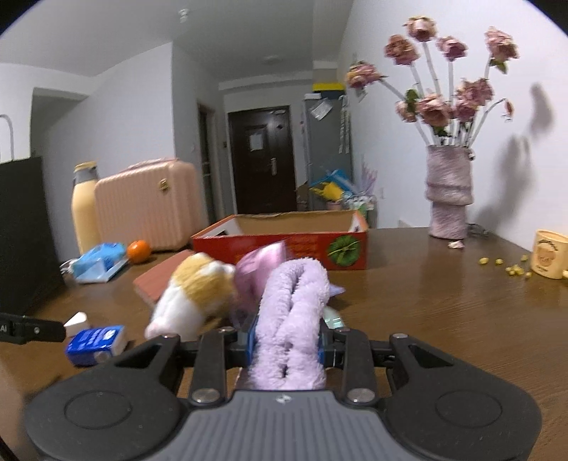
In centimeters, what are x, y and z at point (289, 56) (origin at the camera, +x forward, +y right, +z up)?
(315.8, 6.8, 302.6)

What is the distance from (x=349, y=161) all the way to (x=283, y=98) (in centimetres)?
235.3

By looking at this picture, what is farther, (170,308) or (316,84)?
(316,84)

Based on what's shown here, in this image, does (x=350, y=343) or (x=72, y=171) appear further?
(x=72, y=171)

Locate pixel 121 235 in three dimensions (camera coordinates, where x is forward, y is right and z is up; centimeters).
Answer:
(64.8, -46.6, 5.8)

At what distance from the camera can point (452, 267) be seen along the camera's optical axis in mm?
425

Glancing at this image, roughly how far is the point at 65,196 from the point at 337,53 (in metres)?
4.35

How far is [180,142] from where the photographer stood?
9.016 ft

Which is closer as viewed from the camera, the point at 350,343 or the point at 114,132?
the point at 350,343

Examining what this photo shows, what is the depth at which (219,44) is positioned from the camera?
252.4cm

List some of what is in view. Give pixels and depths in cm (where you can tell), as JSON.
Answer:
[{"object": "cream mug", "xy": [550, 253]}, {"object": "folded lilac fleece cloth", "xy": [291, 319], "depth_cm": 11.2}, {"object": "open red cardboard box", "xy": [305, 243], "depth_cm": 45.8}, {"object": "wooden table", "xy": [443, 319], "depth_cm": 28.4}]

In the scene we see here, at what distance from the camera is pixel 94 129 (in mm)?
2481

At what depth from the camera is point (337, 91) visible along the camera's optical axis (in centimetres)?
277.1

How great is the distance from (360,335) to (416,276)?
37.0cm

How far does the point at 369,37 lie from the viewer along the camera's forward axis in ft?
4.67

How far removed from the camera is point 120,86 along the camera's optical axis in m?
2.31

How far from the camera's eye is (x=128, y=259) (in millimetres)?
605

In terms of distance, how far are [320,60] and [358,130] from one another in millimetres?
1714
